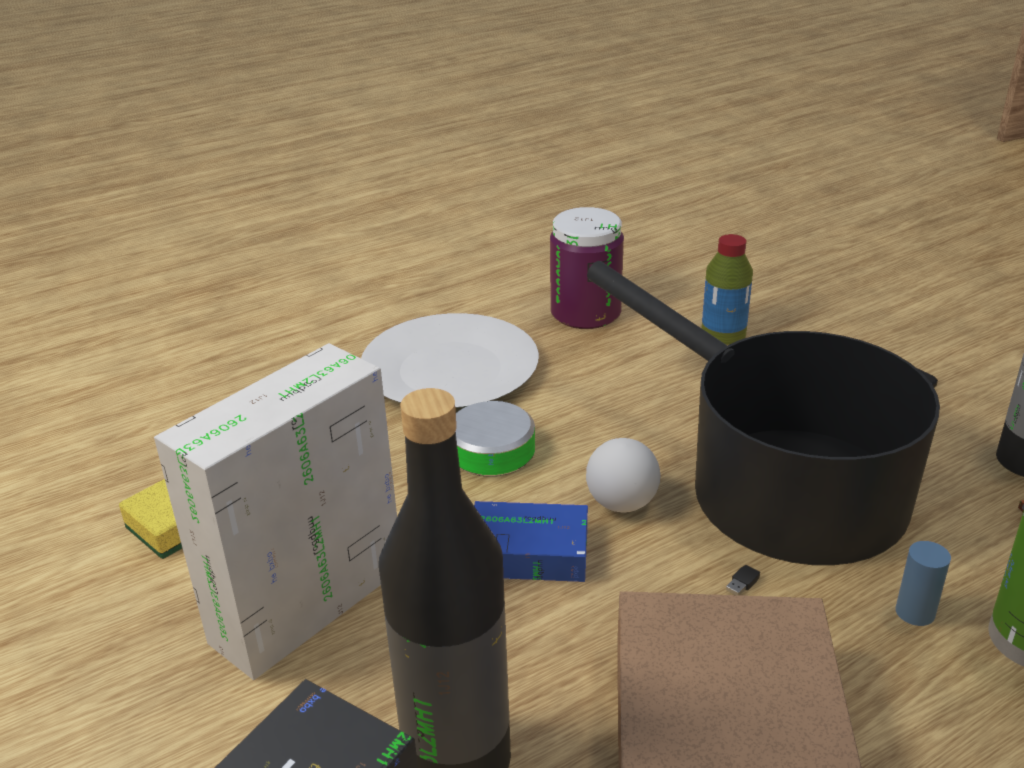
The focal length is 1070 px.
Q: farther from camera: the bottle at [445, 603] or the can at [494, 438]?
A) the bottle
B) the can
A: B) the can
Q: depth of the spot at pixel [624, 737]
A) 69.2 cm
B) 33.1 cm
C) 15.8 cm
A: A) 69.2 cm
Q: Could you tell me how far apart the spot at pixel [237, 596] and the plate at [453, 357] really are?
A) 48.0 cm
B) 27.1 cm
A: A) 48.0 cm
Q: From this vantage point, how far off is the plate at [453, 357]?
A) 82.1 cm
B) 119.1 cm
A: B) 119.1 cm
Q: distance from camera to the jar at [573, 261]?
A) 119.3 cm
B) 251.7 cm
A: A) 119.3 cm
